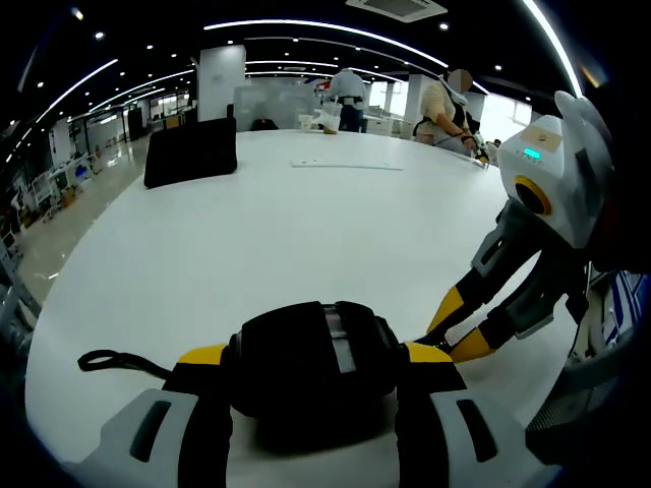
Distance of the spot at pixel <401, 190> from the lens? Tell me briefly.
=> It's 42.0 cm away.
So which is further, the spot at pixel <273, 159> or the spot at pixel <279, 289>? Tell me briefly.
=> Looks like the spot at pixel <273, 159>.
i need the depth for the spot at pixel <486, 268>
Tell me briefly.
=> It's 13.0 cm away.
